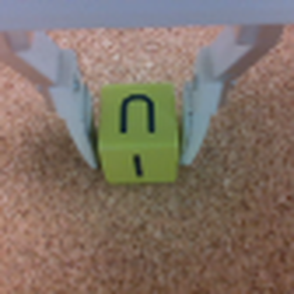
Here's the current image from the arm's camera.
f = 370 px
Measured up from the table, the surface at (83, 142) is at 2.2 centimeters.
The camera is 16.4 centimeters above the table.
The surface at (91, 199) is 0.0 centimeters above the table.
